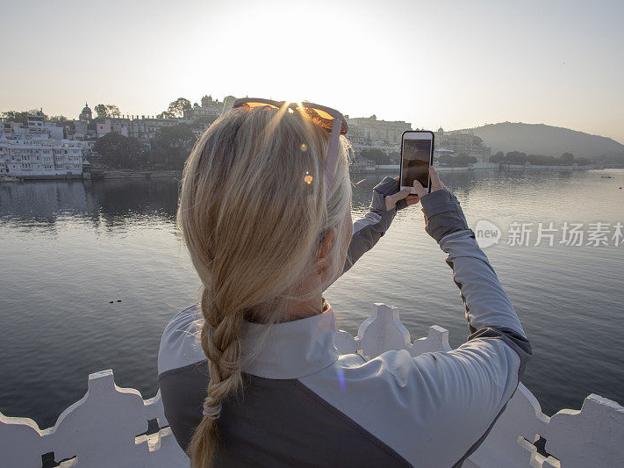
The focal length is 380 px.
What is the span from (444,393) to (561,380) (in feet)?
43.9

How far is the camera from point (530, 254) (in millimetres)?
22709

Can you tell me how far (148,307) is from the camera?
1680 cm

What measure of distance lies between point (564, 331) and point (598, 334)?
1.10 m

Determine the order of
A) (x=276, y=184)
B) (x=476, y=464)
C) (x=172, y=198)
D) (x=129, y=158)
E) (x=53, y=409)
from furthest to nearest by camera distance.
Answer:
(x=129, y=158)
(x=172, y=198)
(x=53, y=409)
(x=476, y=464)
(x=276, y=184)

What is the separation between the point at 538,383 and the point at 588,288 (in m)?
8.82

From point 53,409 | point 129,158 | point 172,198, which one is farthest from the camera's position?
point 129,158

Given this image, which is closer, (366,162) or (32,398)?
(32,398)

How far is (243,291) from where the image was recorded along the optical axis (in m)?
0.75

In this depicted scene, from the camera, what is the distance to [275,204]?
0.73 m

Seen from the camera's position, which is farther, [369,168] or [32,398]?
[369,168]

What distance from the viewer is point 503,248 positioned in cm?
2443

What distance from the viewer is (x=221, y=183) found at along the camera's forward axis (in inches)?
30.0

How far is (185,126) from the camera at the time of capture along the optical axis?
76.7 m

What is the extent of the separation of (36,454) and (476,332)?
3.01 meters

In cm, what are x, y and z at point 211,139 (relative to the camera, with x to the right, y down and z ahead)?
(-22, -20, 81)

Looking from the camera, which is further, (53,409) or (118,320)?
(118,320)

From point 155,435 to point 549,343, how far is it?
1381 cm

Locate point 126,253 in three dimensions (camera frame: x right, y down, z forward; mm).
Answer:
(-12381, 1278, 25377)

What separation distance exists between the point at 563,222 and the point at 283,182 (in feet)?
126

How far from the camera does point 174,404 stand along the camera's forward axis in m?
0.87

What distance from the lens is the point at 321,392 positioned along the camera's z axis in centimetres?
71

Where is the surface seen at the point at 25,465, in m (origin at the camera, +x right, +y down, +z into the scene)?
(-1.88, 1.51, 2.49)
